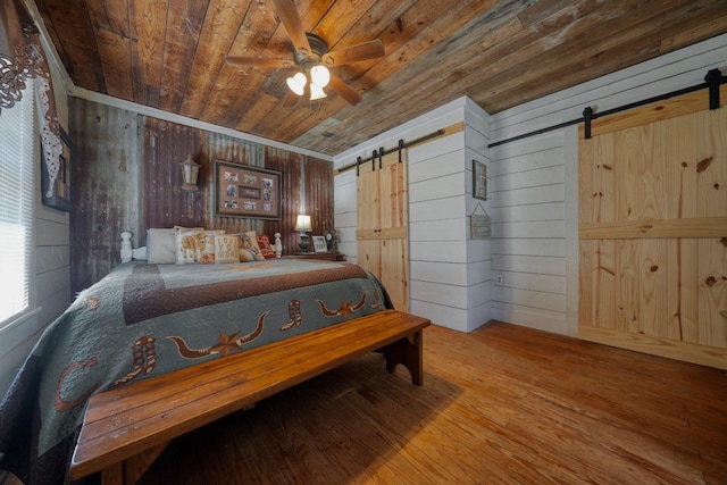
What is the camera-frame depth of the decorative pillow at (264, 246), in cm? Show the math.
Edge pixels: (261, 234), (269, 258)
Real size across the line of sight ≈ 32.5 cm
Size in pixels = √((269 − 261)² + (258 − 234)²) = 25 px
Focal length ≈ 250 px
Depth = focal length × real size / size in pixels = 250 × 32.5 / 25 = 325.0 cm
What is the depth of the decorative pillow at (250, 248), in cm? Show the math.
Edge pixels: (248, 231), (252, 261)
Real size across the line of sight ≈ 32.1 cm
Size in pixels = √((252 − 248)² + (261 − 231)²) = 30 px
Depth = focal length × real size / size in pixels = 250 × 32.1 / 30 = 267.5 cm
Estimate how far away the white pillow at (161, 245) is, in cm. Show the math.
Edge pixels: (161, 228), (161, 264)
Real size across the line of sight ≈ 34.8 cm
Size in pixels = 264 − 228 = 36 px
Depth = focal length × real size / size in pixels = 250 × 34.8 / 36 = 241.7 cm
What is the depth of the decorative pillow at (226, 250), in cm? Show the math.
Edge pixels: (226, 234), (226, 262)
Real size across the line of sight ≈ 27.7 cm
Size in pixels = 262 − 234 = 28 px
Depth = focal length × real size / size in pixels = 250 × 27.7 / 28 = 247.3 cm
